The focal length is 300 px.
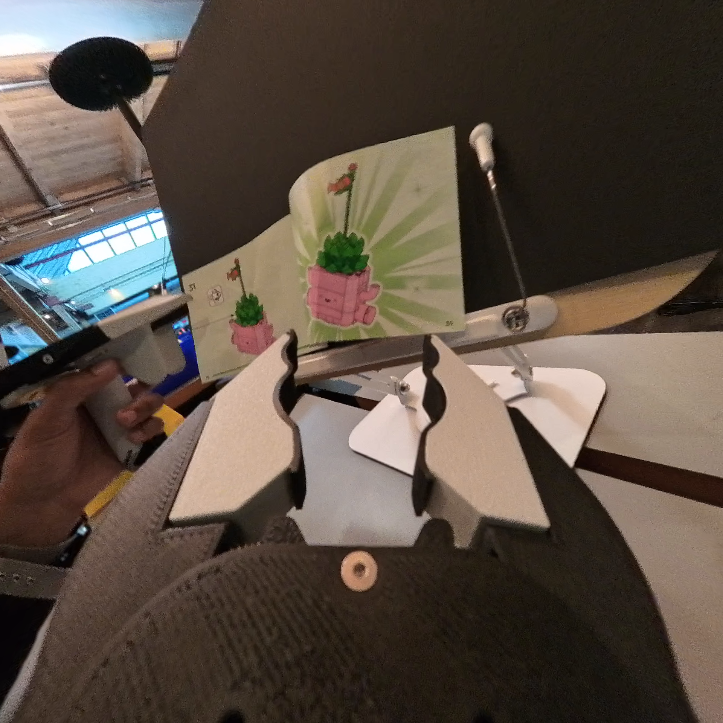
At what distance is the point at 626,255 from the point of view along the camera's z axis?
0.410ft

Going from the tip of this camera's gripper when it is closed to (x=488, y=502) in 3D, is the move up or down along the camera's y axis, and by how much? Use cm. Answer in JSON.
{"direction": "down", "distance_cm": 4.4}

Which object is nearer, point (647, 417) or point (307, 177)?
point (307, 177)

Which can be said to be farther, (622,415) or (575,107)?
(622,415)

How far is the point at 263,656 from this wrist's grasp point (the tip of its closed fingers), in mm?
125

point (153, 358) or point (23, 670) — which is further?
point (23, 670)

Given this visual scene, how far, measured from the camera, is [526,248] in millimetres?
144

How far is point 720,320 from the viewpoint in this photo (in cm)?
113.1

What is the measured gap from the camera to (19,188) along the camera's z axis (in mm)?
4159

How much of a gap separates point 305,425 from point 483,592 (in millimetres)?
425

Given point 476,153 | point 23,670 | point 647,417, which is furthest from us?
point 23,670

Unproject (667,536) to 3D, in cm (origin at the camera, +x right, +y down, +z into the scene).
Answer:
(16.3, 9.3, 16.1)

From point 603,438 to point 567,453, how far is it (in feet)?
0.098

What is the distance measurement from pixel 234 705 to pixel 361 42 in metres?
0.256

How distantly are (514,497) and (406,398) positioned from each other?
309mm

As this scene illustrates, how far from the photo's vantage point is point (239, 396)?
0.093 m

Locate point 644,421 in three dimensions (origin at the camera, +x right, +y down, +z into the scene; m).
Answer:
(0.205, 0.044, 0.220)

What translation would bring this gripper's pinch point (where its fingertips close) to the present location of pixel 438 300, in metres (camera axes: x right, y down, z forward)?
(0.039, -0.016, 0.001)

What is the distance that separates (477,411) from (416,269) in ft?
0.306

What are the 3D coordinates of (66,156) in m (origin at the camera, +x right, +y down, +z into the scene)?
(-3.957, -2.753, 4.073)

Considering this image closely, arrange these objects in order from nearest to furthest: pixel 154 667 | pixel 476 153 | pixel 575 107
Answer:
pixel 154 667, pixel 575 107, pixel 476 153

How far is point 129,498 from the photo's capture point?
0.213 feet

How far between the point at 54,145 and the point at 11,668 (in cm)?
583.4

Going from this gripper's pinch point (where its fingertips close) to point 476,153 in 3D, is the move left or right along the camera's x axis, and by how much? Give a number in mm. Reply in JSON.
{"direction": "right", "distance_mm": 56}

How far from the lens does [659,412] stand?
221 millimetres

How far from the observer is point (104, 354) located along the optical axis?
23.7cm

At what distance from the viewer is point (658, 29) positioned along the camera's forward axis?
108mm
